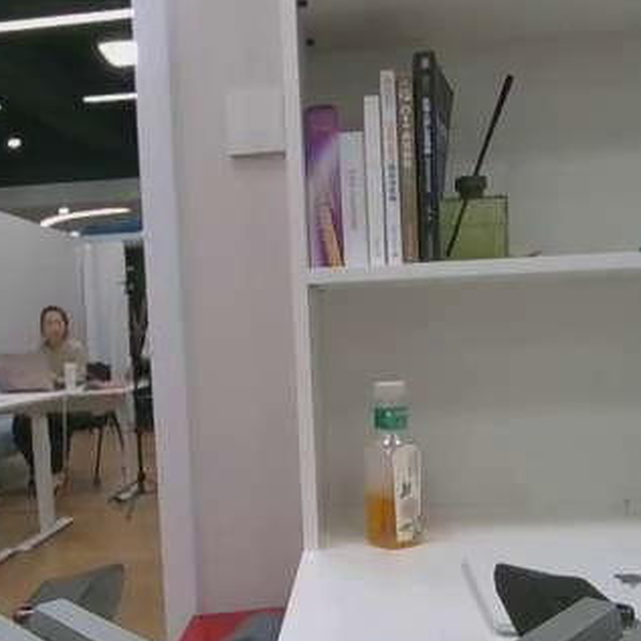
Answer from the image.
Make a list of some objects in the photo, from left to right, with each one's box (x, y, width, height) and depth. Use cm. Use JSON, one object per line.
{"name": "book", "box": [303, 105, 41, 162], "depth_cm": 98.7}
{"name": "book", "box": [340, 131, 30, 136], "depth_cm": 98.9}
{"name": "book", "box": [364, 95, 24, 172], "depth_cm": 97.9}
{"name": "book", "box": [378, 71, 26, 194], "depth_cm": 97.7}
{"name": "book", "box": [396, 73, 25, 190], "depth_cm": 97.0}
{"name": "book", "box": [413, 51, 40, 210], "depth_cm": 97.1}

